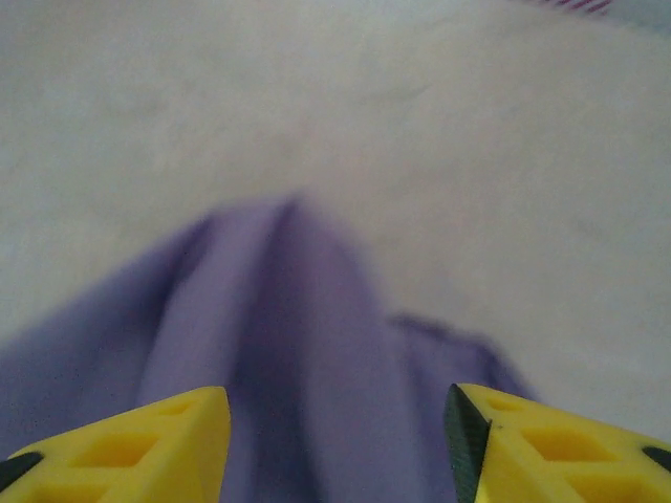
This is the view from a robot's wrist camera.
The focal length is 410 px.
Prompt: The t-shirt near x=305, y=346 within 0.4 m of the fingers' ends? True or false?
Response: true

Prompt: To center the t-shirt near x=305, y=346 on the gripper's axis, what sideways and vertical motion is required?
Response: left: 0.019 m, down: 0.104 m

